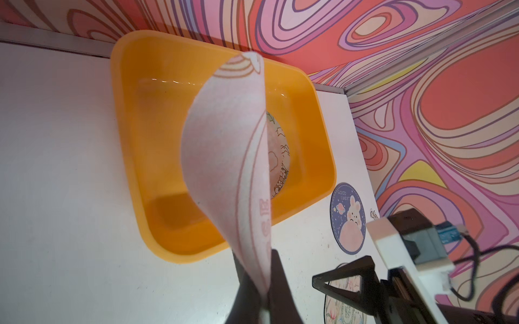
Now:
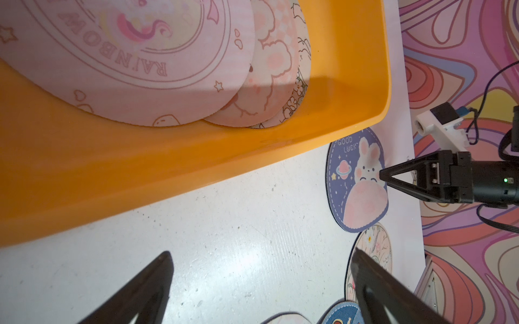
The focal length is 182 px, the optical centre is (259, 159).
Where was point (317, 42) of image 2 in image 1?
[293, 144]
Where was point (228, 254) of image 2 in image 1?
hidden
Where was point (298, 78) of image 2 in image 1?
[282, 169]
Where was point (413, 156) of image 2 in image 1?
[376, 208]
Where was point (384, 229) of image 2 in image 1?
hidden
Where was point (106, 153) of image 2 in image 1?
[191, 223]
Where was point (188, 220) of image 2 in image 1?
[223, 258]
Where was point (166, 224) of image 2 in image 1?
[213, 260]
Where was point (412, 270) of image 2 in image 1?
hidden
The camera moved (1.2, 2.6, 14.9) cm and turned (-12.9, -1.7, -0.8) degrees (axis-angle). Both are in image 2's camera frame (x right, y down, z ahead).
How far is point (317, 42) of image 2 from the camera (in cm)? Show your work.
In image 1: (293, 144)
Lens distortion: small, but non-square pixels can throw off triangulation
Depth by eye ≈ 24.7 cm
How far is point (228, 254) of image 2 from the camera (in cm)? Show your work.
In image 1: hidden, so can't triangulate
Depth by eye ≈ 17.0 cm
